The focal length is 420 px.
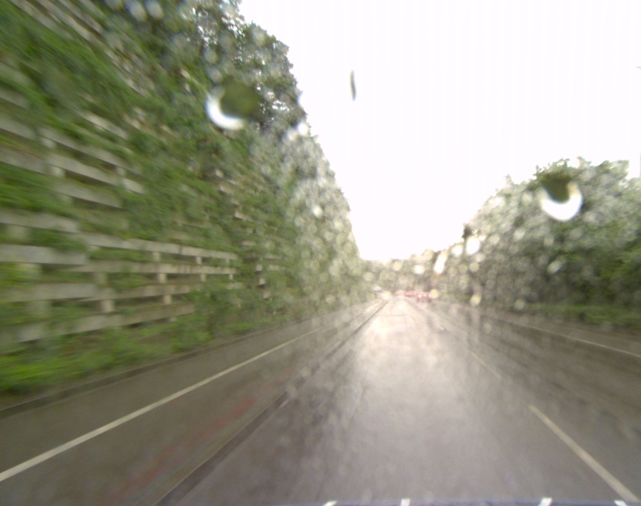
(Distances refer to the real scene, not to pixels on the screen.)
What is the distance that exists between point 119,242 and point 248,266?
776cm

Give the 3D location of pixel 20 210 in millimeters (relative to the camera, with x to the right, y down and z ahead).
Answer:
(-4447, -602, 7662)

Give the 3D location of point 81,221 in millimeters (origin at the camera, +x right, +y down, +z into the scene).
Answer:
(-4242, -534, 8972)

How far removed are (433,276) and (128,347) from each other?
69.9 m

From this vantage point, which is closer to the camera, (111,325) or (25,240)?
(25,240)

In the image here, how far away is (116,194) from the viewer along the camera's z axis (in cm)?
1190

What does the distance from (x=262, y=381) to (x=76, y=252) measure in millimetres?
4061

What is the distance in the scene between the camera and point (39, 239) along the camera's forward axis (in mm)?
8126

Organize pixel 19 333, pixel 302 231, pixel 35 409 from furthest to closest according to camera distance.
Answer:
pixel 302 231, pixel 19 333, pixel 35 409

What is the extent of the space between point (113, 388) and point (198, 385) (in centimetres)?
114

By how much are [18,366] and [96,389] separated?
1027 millimetres

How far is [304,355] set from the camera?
10197mm

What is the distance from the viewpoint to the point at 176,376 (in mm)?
8033

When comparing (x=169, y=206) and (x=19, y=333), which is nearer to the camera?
(x=19, y=333)

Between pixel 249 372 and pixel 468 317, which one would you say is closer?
pixel 249 372

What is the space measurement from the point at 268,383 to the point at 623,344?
884cm

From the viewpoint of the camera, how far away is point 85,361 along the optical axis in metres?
7.87

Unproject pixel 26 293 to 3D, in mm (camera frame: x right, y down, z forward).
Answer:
(-4285, 674, 7378)

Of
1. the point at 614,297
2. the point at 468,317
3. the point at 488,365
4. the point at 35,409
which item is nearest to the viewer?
the point at 35,409

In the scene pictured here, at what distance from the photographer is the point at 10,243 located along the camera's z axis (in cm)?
744

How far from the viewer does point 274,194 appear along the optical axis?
27.2m

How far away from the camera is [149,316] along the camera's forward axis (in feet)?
37.0

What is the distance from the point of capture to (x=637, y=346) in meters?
8.73
